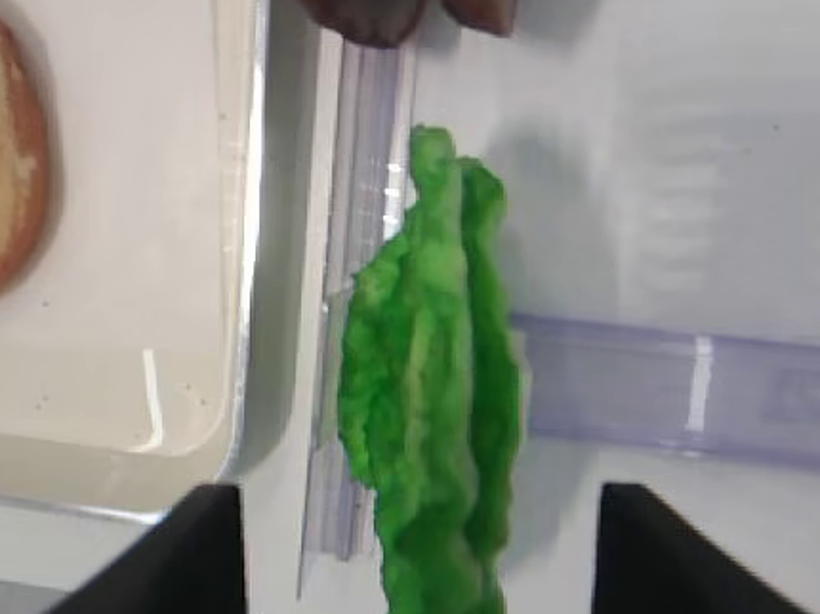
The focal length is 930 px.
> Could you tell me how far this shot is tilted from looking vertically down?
~11°
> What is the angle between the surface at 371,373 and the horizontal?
~10°
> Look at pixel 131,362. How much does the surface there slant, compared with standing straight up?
~89°
